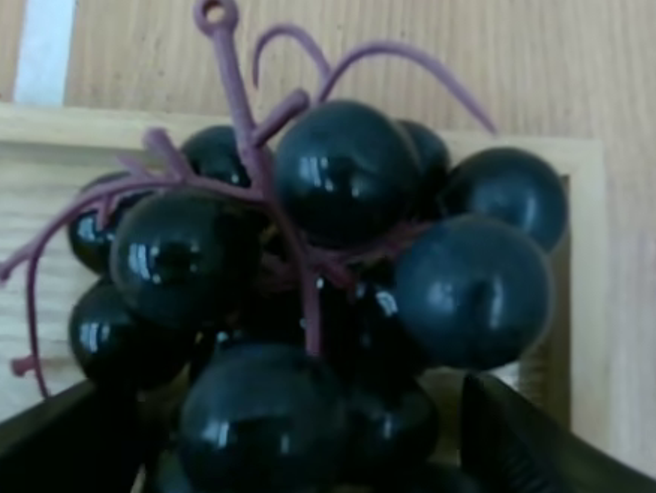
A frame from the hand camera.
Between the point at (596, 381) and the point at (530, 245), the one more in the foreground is the point at (530, 245).
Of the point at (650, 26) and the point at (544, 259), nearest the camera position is the point at (544, 259).
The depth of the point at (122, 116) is 11.9 centimetres.
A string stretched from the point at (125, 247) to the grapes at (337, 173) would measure 3.0 centimetres.
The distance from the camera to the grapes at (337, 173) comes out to 7.6 centimetres.
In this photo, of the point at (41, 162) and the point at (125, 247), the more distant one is the point at (41, 162).
